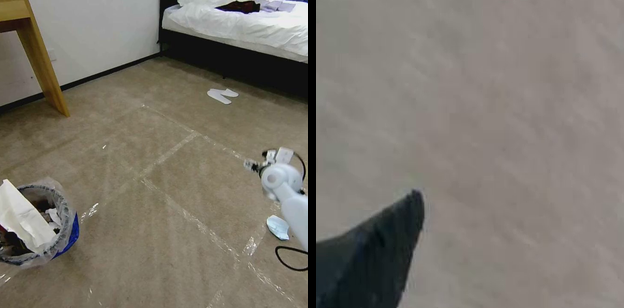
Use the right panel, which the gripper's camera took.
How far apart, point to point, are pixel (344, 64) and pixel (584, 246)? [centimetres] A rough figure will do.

around 26 centimetres

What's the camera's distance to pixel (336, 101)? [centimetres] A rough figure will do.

around 46 centimetres

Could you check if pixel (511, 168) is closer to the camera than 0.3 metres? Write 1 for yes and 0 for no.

0

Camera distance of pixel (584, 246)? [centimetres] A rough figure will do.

around 37 centimetres

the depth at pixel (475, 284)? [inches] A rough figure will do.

around 15 inches

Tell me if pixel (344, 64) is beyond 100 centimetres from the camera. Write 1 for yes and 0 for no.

0

